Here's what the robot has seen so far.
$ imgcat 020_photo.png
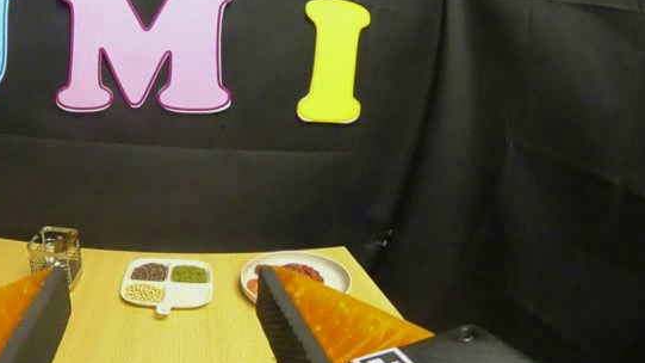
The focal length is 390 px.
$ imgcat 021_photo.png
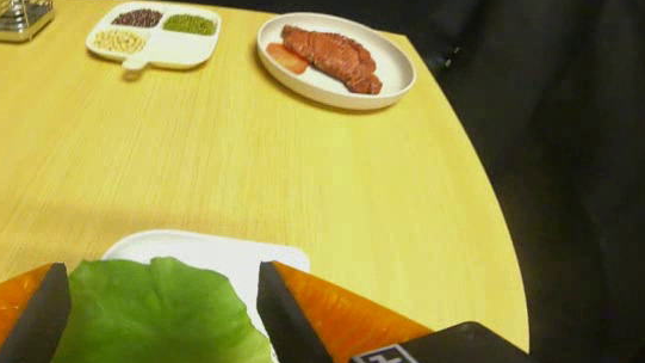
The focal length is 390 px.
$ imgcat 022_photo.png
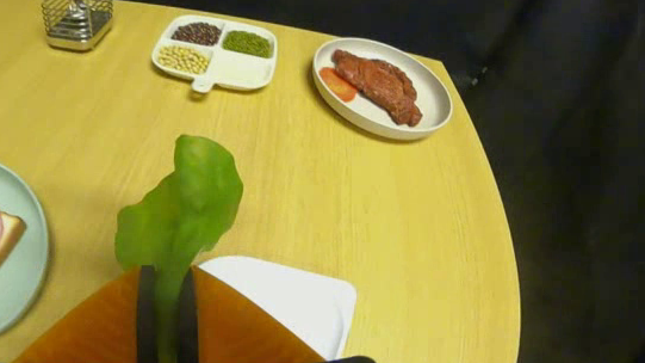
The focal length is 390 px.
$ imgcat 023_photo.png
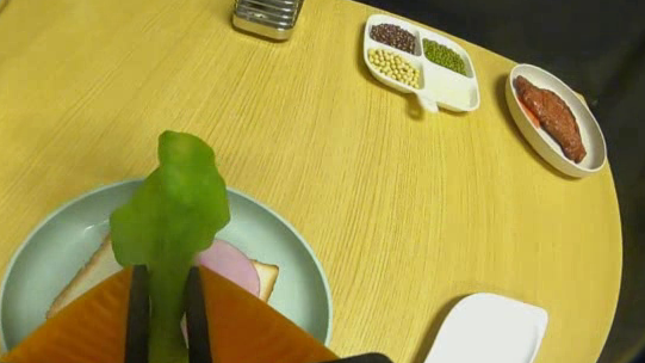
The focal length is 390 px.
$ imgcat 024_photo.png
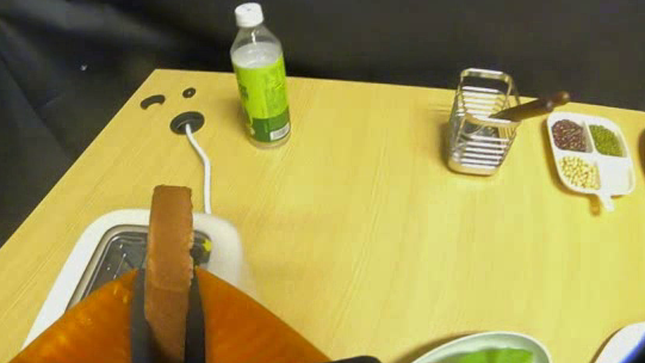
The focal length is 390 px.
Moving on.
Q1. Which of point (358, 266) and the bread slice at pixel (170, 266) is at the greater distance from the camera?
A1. Point (358, 266).

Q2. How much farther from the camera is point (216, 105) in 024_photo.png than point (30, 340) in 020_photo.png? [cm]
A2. 51.9 cm.

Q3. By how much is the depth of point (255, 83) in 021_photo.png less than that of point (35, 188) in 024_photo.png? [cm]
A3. 26.8 cm.

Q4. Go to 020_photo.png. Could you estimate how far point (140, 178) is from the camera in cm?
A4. Around 74.6 cm.

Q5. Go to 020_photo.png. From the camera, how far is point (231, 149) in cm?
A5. Around 81.1 cm.

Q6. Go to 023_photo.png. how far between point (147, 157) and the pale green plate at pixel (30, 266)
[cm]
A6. Around 14.0 cm.

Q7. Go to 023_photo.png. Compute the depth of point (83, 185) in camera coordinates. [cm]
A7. Around 25.6 cm.

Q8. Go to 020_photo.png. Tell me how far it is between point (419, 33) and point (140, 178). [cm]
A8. Around 79.9 cm.

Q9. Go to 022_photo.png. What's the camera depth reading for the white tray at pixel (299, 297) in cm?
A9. Around 30.5 cm.

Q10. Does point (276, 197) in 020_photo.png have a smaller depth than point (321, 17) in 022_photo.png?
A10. No.

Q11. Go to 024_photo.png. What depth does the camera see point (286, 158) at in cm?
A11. Around 51.5 cm.

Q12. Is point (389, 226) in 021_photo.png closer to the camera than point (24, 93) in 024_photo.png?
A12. Yes.

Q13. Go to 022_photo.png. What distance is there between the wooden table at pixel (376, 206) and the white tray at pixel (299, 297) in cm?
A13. Around 14.2 cm.

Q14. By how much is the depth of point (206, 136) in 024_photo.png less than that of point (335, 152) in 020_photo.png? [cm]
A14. 38.3 cm.

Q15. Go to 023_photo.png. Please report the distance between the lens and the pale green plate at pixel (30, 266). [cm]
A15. Around 18.9 cm.

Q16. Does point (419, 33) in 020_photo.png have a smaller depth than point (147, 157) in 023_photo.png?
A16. No.

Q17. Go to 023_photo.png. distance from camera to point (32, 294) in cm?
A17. Around 18.6 cm.

